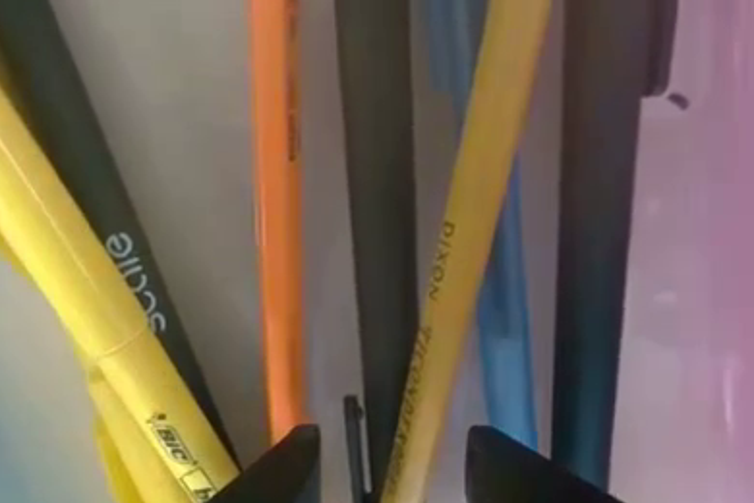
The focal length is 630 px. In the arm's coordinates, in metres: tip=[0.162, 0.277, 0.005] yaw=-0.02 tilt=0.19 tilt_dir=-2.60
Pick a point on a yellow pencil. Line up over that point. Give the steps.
Yellow pencil: pixel (443, 327)
Spot straight below the gripper: (394, 453)
Offset right in the picture: about 0.006 m
Offset up in the picture: about 0.028 m
Picture right, in the arm's axes = (cos(yaw), sin(yaw)) = (cos(-0.02), sin(-0.02)) = (1.000, -0.020)
Picture up, in the arm's axes = (-sin(yaw), cos(yaw)) = (0.020, 1.000)
Move = offset right * picture right + offset up * picture up = 0.006 * (1.000, -0.020) + 0.028 * (0.020, 1.000) = (0.007, 0.028) m
New position = tip + move = (0.162, 0.277) + (0.007, 0.028) = (0.169, 0.305) m
Length of the move = sqrt(0.007^2 + 0.028^2) = 0.029 m
Already lined up (within 0.02 m)? 0.029 >= 0.02, so no
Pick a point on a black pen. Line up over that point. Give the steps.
Black pen: pixel (374, 231)
Spot straight below the gripper: (394, 453)
Offset right in the picture: about -0.005 m
Offset up in the picture: about 0.039 m
Picture right, in the arm's axes = (cos(yaw), sin(yaw)) = (cos(-0.02), sin(-0.02)) = (1.000, -0.020)
Picture up, in the arm's axes = (-sin(yaw), cos(yaw)) = (0.020, 1.000)
Move = offset right * picture right + offset up * picture up = -0.005 * (1.000, -0.020) + 0.039 * (0.020, 1.000) = (-0.004, 0.039) m
New position = tip + move = (0.162, 0.277) + (-0.004, 0.039) = (0.158, 0.316) m
Length of the move = sqrt((-0.004)^2 + 0.039^2) = 0.039 m
Already lined up (within 0.02 m)? 0.039 >= 0.02, so no
